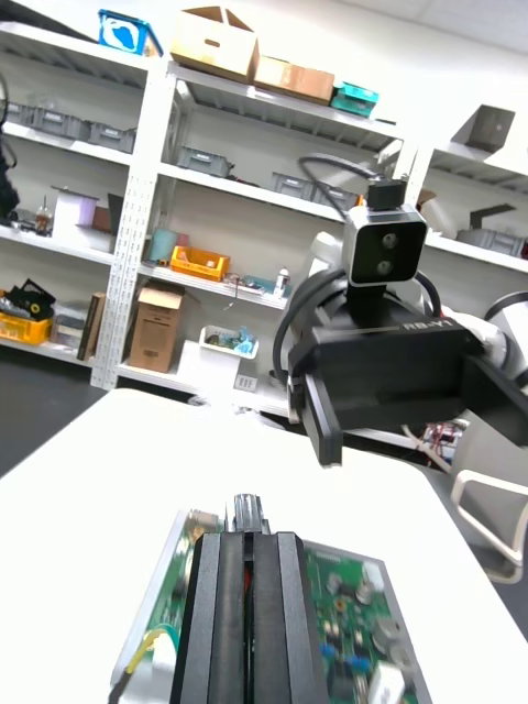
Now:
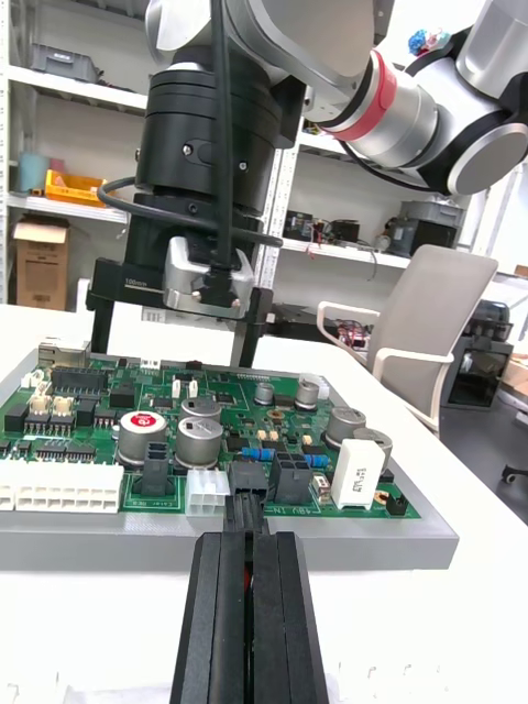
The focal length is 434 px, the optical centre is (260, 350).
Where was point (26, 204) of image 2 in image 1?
[153, 272]
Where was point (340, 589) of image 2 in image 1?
out of view
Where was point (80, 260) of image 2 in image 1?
[189, 322]
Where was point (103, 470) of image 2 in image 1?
hidden
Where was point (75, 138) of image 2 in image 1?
[201, 217]
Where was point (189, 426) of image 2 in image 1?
hidden
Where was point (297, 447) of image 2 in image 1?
[351, 643]
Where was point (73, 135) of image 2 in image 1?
[200, 216]
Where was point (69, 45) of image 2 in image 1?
[210, 146]
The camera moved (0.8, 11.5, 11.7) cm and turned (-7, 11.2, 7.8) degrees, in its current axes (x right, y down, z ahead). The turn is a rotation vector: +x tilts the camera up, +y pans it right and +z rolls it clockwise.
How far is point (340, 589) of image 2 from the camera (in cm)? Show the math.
Same point in image 1: out of view, so can't triangulate
Estimated depth ≈ 17.2 cm
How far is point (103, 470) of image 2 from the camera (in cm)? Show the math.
Same point in image 1: hidden, so can't triangulate
Estimated depth ≈ 15.7 cm
